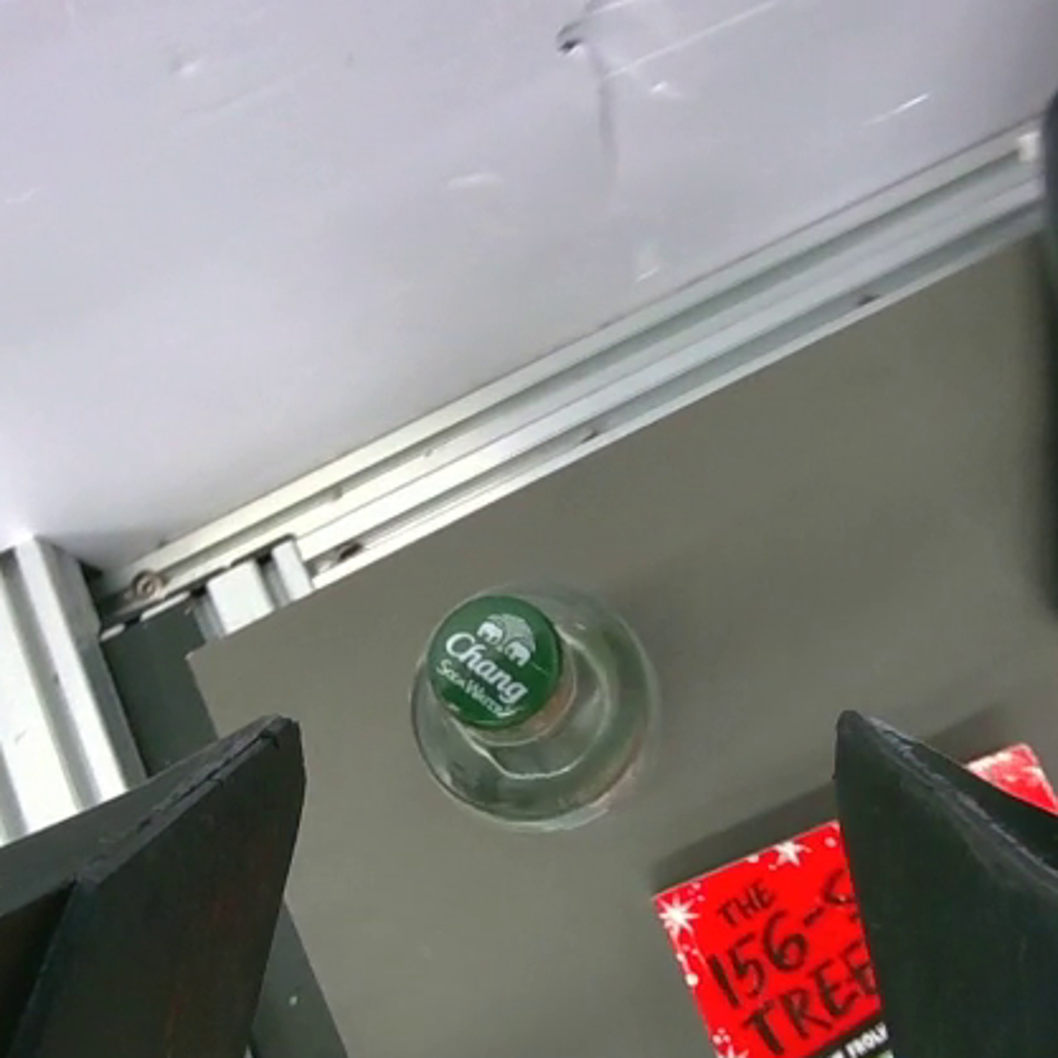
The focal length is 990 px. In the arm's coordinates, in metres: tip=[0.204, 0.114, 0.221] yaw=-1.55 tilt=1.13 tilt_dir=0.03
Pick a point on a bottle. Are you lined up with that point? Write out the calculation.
Bottle: pixel (536, 691)
Spot straight below the gripper: (584, 790)
Offset right in the image ≈ -0.007 m
Offset up in the image ≈ 0.014 m
Image right, in the arm's axes = (cos(yaw), sin(yaw)) = (cos(-1.55), sin(-1.55)) = (0.021, -1.000)
Image up, in the arm's axes = (-sin(yaw), cos(yaw)) = (1.000, 0.021)
Move = offset right × image right + offset up × image up = -0.007 × (0.021, -1.000) + 0.014 × (1.000, 0.021) = (0.014, 0.007) m
New position = tip + move = (0.204, 0.114) + (0.014, 0.007) = (0.218, 0.121) m
Length of the move = √(0.014² + 0.007²) = 0.016 m
Lined up (within 0.02 m)? 0.016 < 0.02, so yes
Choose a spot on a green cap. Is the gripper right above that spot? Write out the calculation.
Green cap: pixel (498, 648)
Spot straight below the gripper: (584, 790)
Offset right in the image ≈ -0.015 m
Offset up in the image ≈ 0.022 m
Image right, in the arm's axes = (cos(yaw), sin(yaw)) = (cos(-1.55), sin(-1.55)) = (0.021, -1.000)
Image up, in the arm's axes = (-sin(yaw), cos(yaw)) = (1.000, 0.021)
Move = offset right × image right + offset up × image up = -0.015 × (0.021, -1.000) + 0.022 × (1.000, 0.021) = (0.022, 0.015) m
New position = tip + move = (0.204, 0.114) + (0.022, 0.015) = (0.226, 0.129) m
Length of the move = √(0.022² + 0.015²) = 0.027 m
Lined up (within 0.02 m)? 0.027 ≥ 0.02, so no
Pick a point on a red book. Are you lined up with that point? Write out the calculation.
Red book: pixel (767, 940)
Spot straight below the gripper: (584, 790)
Offset right in the image ≈ 0.056 m
Offset up in the image ≈ -0.041 m
Image right, in the arm's axes = (cos(yaw), sin(yaw)) = (cos(-1.55), sin(-1.55)) = (0.021, -1.000)
Image up, in the arm's axes = (-sin(yaw), cos(yaw)) = (1.000, 0.021)
Move = offset right × image right + offset up × image up = 0.056 × (0.021, -1.000) + (-0.041) × (1.000, 0.021) = (-0.040, -0.057) m
New position = tip + move = (0.204, 0.114) + (-0.040, -0.057) = (0.164, 0.057) m
Length of the move = √((-0.040)² + (-0.057)²) = 0.070 m
Lined up (within 0.02 m)? 0.070 ≥ 0.02, so no
